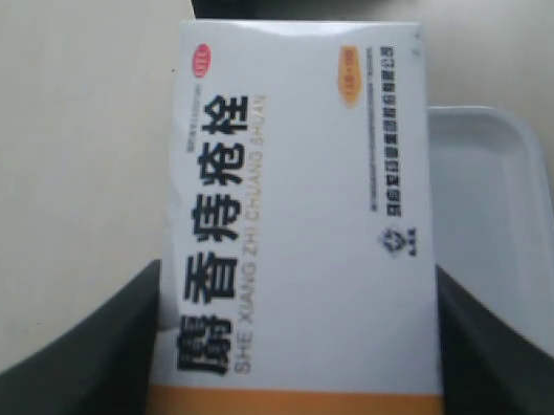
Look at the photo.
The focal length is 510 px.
- Please tell me the depth of the box near (328, 342) as seen from the camera. Reply in plain English.
- 88 millimeters or so.
- What side-to-side motion aligns the claw with the box near (328, 342)? Reply in plain English.
- Something like 4 millimeters to the right.
- What forward distance along the tool axis separates the fingertips from the tray near (495, 234)? Reply in plain English.
- Approximately 130 millimeters.
- Relative to the TCP, is the tray near (495, 234) off to the right? Write 1 for yes and 0 for no.
- 1
